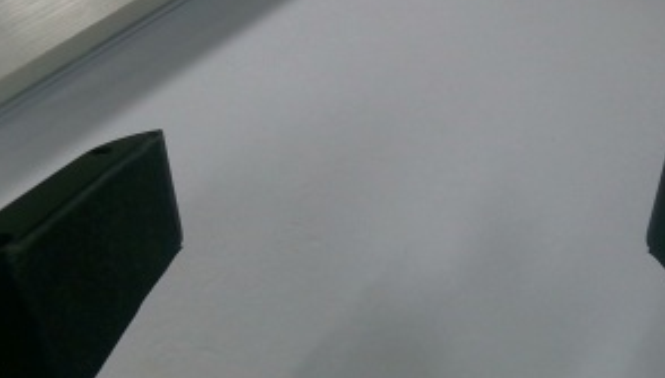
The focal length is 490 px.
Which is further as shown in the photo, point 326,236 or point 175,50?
point 175,50

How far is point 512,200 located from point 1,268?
144 mm

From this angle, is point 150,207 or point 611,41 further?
point 611,41

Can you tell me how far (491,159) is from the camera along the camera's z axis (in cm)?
17.5

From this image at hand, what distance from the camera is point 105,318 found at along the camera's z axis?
74 mm

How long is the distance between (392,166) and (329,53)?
2.68 inches

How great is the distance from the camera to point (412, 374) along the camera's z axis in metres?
0.139

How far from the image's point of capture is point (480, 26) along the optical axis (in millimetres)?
215

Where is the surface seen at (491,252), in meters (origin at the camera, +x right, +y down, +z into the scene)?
(0.052, 0.020, 0.155)

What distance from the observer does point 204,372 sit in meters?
0.148

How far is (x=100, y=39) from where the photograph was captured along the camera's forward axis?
8.91 inches

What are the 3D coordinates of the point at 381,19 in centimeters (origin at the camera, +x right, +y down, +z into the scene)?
(2.3, -7.9, 22.5)

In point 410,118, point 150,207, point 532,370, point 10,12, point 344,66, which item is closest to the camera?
point 150,207

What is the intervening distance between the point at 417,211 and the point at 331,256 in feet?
0.108

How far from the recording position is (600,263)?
14.8 cm

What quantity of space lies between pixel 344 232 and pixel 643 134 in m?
0.117

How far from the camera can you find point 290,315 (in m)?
0.153

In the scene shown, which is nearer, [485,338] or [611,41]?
[485,338]

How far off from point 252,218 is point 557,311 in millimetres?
103

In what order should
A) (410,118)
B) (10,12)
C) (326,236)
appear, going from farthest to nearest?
(10,12)
(410,118)
(326,236)

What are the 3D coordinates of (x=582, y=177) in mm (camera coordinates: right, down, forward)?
(88, -4, 166)

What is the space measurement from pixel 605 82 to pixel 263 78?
0.142m

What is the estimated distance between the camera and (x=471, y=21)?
21.7 centimetres
